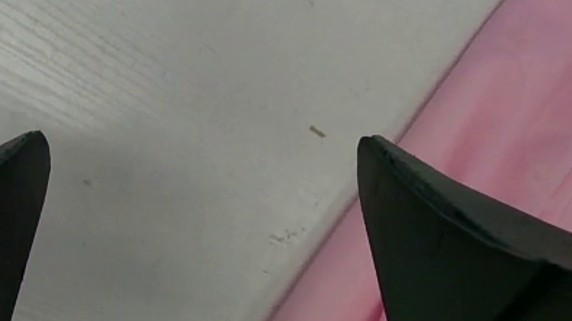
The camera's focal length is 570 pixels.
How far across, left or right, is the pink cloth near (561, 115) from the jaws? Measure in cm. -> 22.6 centimeters right.
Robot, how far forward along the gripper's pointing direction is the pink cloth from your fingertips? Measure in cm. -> About 14.1 centimeters.
